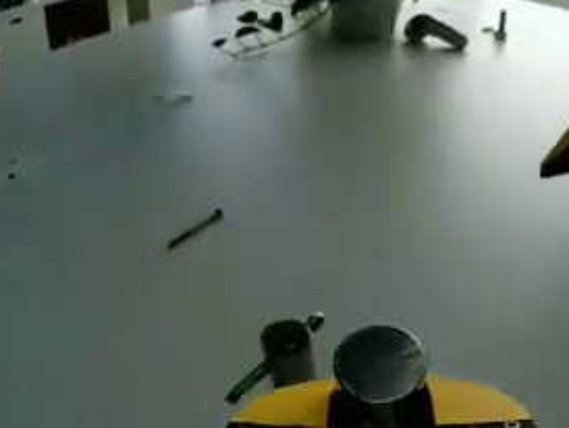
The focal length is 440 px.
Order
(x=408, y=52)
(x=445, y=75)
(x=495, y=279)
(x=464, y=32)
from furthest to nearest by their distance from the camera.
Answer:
(x=464, y=32), (x=408, y=52), (x=445, y=75), (x=495, y=279)

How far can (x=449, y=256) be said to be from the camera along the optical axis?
11.15 inches

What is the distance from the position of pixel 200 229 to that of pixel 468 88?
0.429 metres

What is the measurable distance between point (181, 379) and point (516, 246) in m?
0.240

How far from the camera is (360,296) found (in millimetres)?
262

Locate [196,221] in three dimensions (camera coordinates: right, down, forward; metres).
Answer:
(-0.068, 0.006, 0.335)

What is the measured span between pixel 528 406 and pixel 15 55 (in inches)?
115.84

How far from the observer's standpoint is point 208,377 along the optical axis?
0.724 ft

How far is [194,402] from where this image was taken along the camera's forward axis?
0.684 ft

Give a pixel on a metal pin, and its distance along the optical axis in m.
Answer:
[381, 362], 0.089 m

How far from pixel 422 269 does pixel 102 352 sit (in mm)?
208

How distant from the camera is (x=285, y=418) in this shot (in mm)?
90

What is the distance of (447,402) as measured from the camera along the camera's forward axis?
8.8 cm

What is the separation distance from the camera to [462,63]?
0.657 metres

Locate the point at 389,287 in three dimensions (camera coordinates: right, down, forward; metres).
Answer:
(0.064, 0.046, 0.265)

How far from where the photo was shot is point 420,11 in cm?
105.6

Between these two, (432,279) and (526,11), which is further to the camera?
(526,11)

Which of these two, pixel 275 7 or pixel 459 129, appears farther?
pixel 275 7
